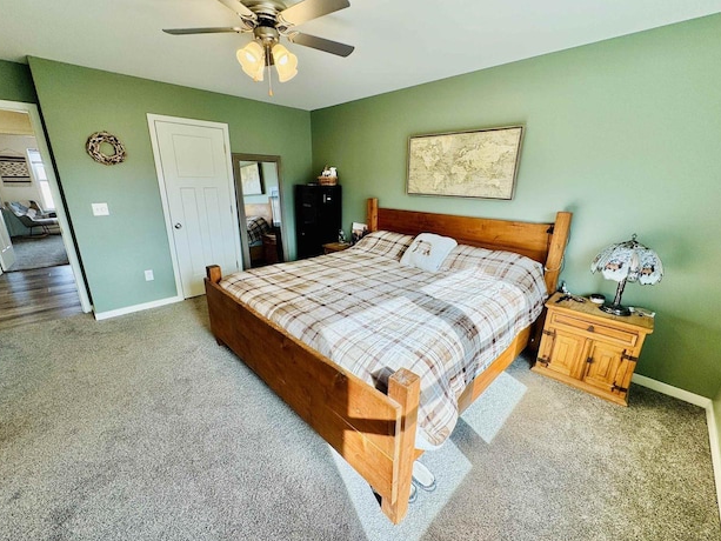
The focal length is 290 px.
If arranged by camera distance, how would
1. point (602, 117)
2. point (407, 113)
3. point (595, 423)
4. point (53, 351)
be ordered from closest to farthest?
point (595, 423), point (602, 117), point (53, 351), point (407, 113)

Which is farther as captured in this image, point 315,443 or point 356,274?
point 356,274

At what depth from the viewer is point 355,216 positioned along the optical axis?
13.8ft

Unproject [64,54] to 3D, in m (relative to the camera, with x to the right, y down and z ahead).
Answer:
(-2.47, -1.80, 2.48)

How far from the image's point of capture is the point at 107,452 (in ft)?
5.35

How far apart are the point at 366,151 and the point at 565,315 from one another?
114 inches

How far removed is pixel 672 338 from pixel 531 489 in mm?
1641

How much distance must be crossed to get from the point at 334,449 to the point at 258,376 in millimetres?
976

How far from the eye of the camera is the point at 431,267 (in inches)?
108

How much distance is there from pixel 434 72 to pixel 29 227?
9.72m

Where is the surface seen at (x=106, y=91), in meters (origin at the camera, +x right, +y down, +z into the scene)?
(-2.48, -1.75, 2.89)

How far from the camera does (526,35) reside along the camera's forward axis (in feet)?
6.83

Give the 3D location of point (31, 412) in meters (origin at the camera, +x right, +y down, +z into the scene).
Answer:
(-2.13, 0.92, 1.90)

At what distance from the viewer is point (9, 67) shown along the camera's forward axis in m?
2.65

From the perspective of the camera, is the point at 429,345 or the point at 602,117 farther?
the point at 602,117

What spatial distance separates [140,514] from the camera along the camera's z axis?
1323 mm

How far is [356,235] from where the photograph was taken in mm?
4176

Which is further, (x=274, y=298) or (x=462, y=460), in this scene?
(x=274, y=298)

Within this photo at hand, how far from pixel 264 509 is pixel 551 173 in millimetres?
3036

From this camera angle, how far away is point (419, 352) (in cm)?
142

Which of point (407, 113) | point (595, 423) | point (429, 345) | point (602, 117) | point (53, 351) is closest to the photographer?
point (429, 345)

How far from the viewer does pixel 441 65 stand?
2.65 metres

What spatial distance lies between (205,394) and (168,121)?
2.99m
